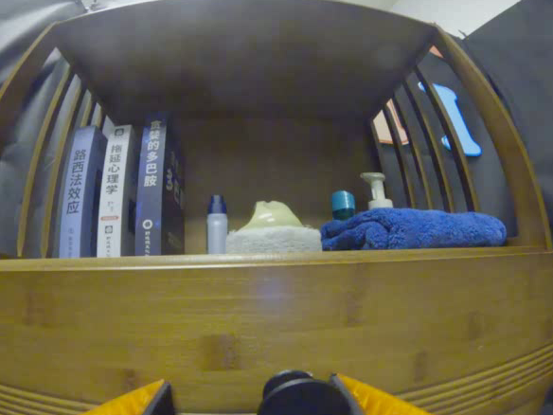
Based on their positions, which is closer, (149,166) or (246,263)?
(246,263)

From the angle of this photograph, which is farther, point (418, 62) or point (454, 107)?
point (454, 107)

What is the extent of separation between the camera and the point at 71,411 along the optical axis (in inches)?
4.47

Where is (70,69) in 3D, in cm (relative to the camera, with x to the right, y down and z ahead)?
(-30.5, -27.4, 36.2)

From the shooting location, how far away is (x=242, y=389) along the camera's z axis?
0.443 ft

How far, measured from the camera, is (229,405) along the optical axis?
0.131 metres

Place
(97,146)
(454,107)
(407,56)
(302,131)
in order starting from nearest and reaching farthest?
(97,146) < (407,56) < (302,131) < (454,107)

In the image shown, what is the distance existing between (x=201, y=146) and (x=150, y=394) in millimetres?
552

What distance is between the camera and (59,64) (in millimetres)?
674

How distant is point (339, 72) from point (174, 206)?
0.384 metres

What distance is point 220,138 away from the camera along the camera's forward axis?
0.609m

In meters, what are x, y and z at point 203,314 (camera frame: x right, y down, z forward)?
(-0.038, 0.062, 0.147)

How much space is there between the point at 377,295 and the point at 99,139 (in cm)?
43.3

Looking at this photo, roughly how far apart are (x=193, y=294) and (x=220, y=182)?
1.454 ft

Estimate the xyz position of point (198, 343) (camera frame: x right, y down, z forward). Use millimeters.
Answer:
(-40, 79, 141)

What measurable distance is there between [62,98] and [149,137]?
155mm

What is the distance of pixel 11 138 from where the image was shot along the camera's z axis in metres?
0.535

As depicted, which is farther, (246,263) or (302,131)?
(302,131)

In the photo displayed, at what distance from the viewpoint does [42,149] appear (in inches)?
11.70

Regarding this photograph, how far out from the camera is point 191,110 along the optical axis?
58.3cm

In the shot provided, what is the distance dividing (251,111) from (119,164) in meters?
0.312

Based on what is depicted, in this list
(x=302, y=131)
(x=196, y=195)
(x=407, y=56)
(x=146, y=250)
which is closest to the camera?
(x=146, y=250)

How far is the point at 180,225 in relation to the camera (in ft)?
1.604
